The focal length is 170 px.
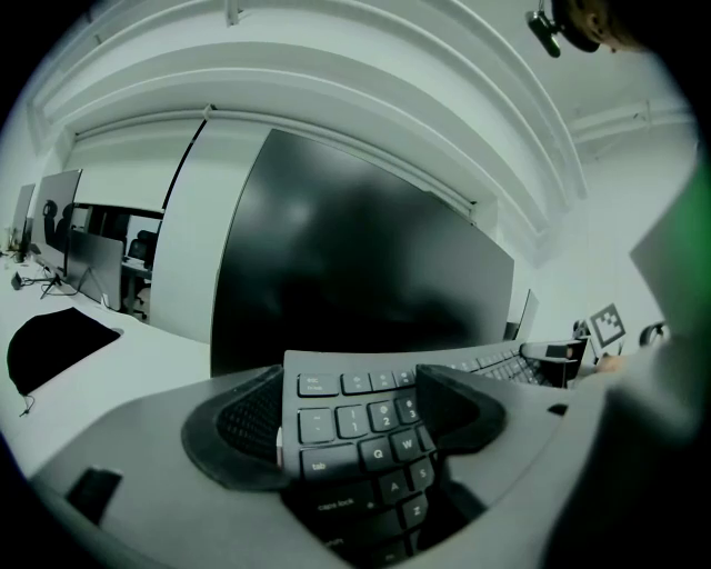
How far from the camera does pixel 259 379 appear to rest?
6.2cm

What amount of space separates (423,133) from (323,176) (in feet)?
2.902

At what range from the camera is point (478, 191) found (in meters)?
0.887

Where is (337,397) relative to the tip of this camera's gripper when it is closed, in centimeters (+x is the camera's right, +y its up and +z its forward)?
(-1.7, -0.5, -3.4)

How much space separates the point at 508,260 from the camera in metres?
0.311

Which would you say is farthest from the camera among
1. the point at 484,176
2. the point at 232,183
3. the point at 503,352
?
the point at 484,176

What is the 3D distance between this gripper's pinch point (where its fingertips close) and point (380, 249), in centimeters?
12.0

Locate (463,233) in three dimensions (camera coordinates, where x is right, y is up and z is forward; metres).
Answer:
(0.175, 0.081, 0.239)

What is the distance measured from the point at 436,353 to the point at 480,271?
235 mm

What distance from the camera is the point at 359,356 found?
0.098m

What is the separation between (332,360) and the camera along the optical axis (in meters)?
0.093

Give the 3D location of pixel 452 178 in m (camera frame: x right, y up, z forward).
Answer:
(0.602, 0.658, 0.860)

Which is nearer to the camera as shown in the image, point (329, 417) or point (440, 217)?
point (329, 417)

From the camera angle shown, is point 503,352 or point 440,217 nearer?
point 503,352

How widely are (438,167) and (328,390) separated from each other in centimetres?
115.2

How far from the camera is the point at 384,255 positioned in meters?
0.187

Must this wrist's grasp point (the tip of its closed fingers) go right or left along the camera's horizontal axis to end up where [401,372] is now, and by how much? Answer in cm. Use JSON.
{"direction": "right", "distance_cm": 2.1}

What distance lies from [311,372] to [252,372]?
0.030 meters

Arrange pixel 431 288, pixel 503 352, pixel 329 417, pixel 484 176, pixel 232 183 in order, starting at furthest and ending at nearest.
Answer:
pixel 484 176, pixel 232 183, pixel 431 288, pixel 503 352, pixel 329 417

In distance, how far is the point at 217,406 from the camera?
0.120ft

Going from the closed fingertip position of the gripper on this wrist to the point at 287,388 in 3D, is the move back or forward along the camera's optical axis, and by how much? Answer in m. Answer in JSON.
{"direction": "back", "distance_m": 0.037}

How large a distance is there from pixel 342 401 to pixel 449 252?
9.24 inches

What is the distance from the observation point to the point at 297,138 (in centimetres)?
14.2

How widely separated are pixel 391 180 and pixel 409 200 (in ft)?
0.111

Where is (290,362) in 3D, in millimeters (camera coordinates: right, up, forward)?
(-36, -43, 84)

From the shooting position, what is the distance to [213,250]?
61.5 centimetres
